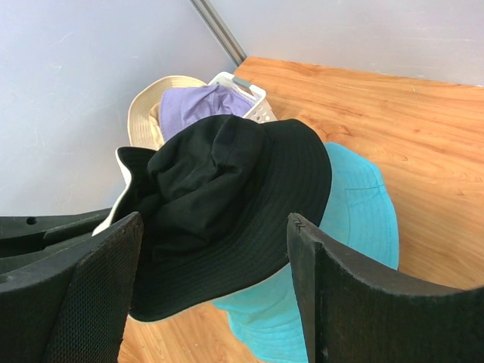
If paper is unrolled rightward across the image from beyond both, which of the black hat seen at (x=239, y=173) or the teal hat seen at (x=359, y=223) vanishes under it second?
the teal hat
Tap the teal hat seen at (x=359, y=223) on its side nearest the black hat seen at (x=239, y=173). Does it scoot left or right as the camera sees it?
right
